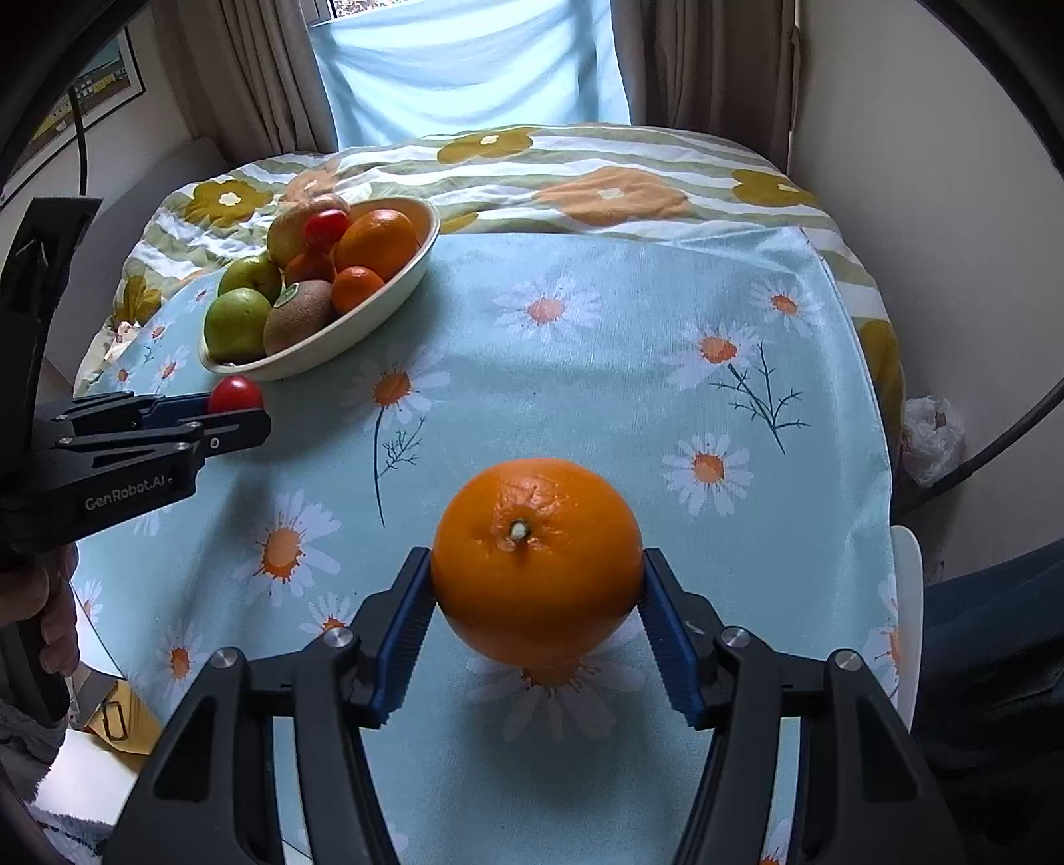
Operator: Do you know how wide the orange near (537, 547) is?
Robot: 5.8cm
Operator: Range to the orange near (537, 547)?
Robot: 9.3cm
